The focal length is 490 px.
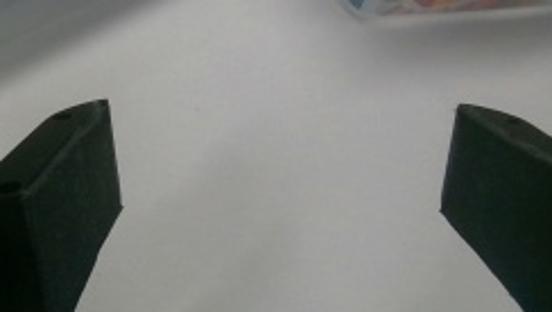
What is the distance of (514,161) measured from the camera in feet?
0.30

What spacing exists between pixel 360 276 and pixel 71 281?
0.13 m

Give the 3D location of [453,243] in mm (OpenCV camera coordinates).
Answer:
(74, 37, 211)

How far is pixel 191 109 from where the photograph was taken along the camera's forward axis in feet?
0.71

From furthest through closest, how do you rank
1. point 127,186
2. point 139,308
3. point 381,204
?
1. point 381,204
2. point 127,186
3. point 139,308

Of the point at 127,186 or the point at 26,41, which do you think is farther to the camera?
the point at 26,41

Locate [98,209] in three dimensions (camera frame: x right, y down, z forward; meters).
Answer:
(-0.035, 0.010, 0.095)

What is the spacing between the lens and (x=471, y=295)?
200mm

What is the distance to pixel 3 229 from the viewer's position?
0.235 feet

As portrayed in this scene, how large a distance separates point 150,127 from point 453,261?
0.453 feet

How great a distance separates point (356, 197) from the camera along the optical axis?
21.2 centimetres

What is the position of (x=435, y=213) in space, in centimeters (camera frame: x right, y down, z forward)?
(6.9, 2.5, 21.7)

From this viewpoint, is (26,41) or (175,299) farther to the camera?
(26,41)

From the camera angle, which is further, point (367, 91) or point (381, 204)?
point (367, 91)

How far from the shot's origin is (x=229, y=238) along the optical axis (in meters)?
0.19

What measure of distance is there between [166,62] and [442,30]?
0.520 ft

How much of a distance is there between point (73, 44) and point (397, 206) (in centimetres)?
16.3

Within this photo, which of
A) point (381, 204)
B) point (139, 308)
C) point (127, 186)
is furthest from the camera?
point (381, 204)

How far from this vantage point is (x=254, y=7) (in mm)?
260

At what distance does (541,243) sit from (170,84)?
0.17 metres

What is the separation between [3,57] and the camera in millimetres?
210

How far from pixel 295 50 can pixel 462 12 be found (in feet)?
0.38

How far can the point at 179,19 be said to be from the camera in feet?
0.80
